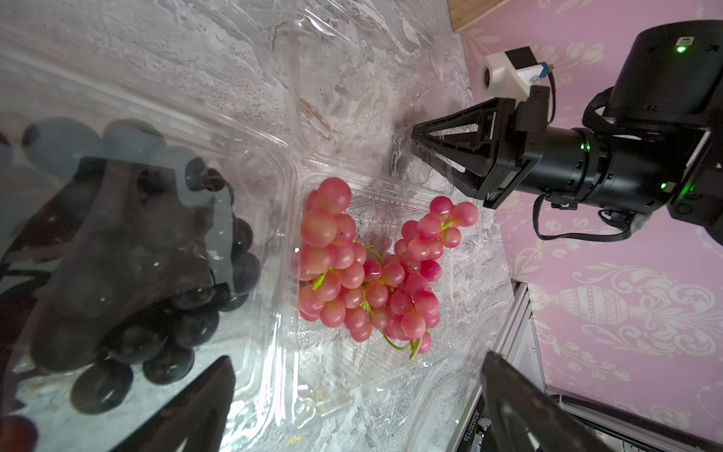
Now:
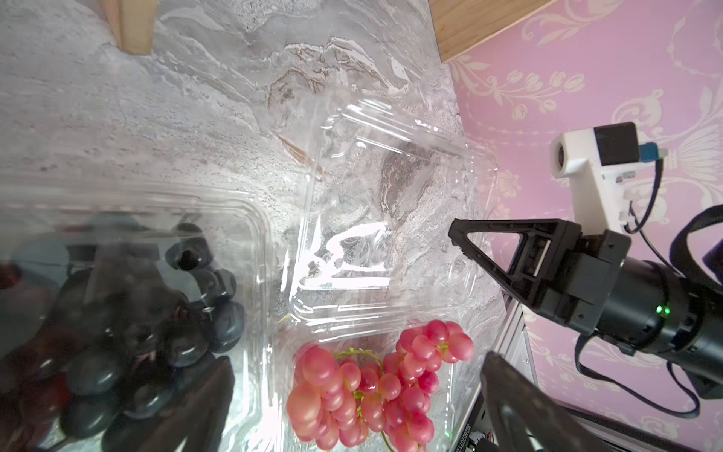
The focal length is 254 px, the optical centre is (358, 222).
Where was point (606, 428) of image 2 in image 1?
[614, 418]
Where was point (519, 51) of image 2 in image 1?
[534, 22]
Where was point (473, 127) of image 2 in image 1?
hidden
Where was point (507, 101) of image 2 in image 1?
hidden
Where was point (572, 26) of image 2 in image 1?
out of view
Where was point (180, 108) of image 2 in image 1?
[173, 37]
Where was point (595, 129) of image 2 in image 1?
moved
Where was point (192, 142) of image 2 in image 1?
[187, 77]
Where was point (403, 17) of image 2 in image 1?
out of view
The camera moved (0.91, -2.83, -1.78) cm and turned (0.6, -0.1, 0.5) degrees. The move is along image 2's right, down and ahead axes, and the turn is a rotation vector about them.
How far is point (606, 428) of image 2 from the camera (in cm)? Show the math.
Match in image 1: (614, 418)
Lens distortion: small, but non-square pixels can throw off triangulation
Depth by eye ≈ 54.2 cm
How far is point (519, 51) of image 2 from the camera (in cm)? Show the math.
Match in image 1: (534, 22)
Lens distortion: small, but non-square pixels can throw off triangulation
Depth by eye ≈ 40.3 cm
